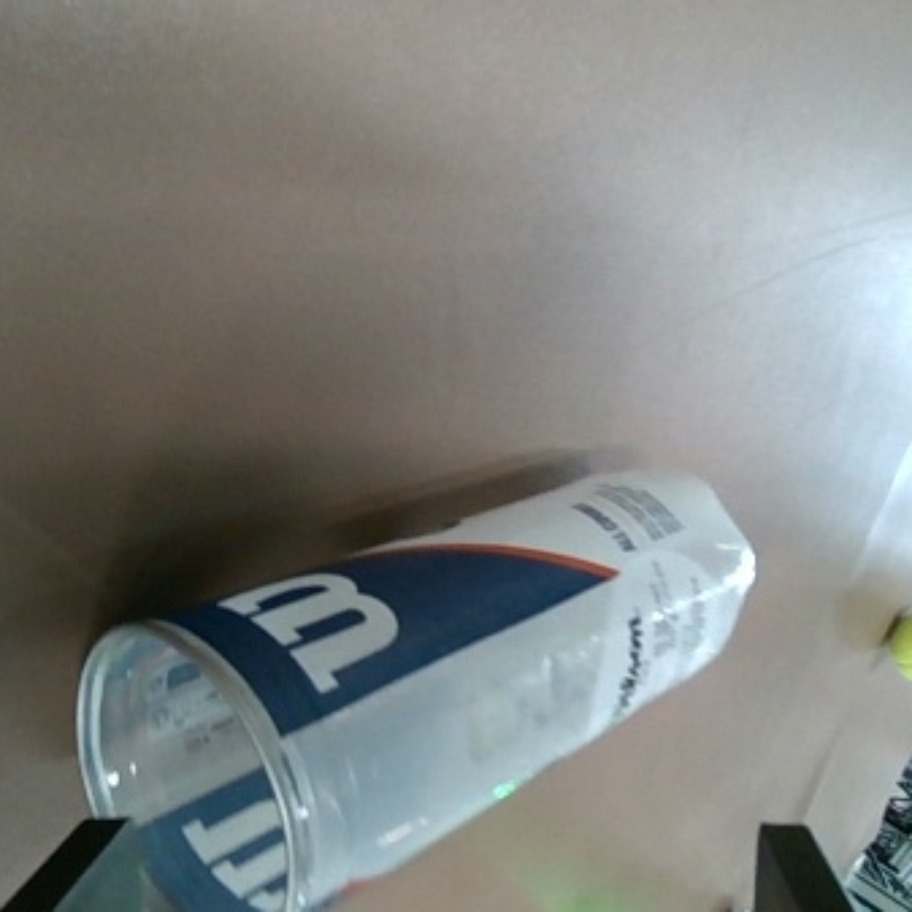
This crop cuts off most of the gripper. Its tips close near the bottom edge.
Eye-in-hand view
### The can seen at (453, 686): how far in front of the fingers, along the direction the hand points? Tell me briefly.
Around 0.074 meters to go.

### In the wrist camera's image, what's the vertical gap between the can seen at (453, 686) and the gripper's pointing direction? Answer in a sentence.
You need 0.011 meters up.

